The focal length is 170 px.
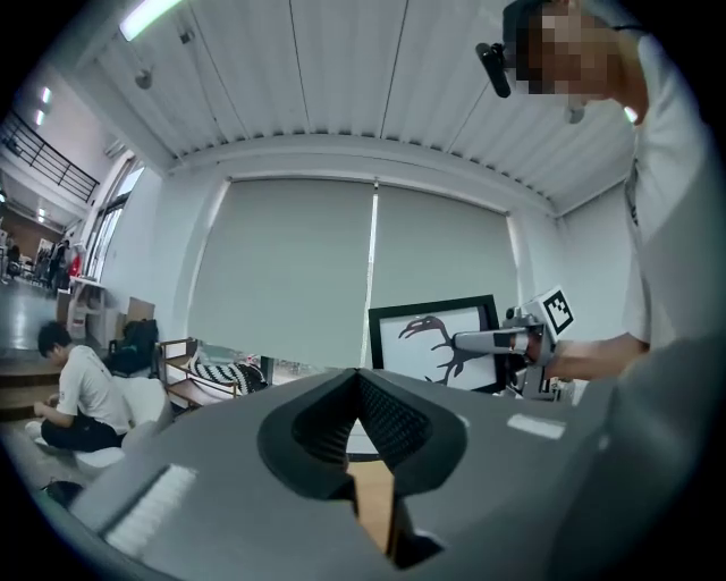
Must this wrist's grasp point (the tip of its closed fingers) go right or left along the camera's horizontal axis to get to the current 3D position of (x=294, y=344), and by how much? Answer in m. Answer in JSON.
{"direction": "left", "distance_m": 0.547}

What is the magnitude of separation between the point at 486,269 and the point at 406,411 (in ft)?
6.52

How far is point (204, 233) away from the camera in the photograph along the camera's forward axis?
1.42m

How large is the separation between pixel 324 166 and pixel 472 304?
1855mm

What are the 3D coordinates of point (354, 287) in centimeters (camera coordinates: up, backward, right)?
(0.3, -144.2, -4.2)

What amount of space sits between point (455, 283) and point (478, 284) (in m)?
0.28

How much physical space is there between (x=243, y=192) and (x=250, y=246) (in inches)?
29.53

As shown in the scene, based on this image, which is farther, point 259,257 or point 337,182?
point 337,182

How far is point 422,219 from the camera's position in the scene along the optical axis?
5.248ft

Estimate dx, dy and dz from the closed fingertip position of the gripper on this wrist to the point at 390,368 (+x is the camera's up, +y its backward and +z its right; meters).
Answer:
(-0.049, -0.094, 0.032)

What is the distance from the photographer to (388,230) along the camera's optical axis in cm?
155.5

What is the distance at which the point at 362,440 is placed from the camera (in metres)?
1.05

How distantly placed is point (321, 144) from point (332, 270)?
4.202 feet

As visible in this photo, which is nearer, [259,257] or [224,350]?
[224,350]

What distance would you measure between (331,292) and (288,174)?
1380mm

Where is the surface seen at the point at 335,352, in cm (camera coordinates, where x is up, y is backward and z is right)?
(-52.6, -133.8, -19.7)

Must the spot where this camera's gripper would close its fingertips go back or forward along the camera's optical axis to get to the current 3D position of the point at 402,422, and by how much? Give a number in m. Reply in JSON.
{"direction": "back", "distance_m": 0.042}

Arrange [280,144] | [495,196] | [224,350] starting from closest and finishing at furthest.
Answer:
[224,350], [280,144], [495,196]

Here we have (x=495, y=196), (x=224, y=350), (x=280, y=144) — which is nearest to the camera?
(x=224, y=350)

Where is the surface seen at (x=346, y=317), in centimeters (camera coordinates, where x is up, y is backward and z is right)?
(-24.2, -139.5, -10.6)

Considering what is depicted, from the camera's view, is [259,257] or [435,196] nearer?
[259,257]

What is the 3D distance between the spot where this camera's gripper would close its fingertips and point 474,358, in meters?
0.18

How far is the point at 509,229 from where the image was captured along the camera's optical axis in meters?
1.67

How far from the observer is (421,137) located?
1349 millimetres

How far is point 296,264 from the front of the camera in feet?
4.76

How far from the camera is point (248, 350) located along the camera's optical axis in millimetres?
1297

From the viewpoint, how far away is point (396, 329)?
0.21 m
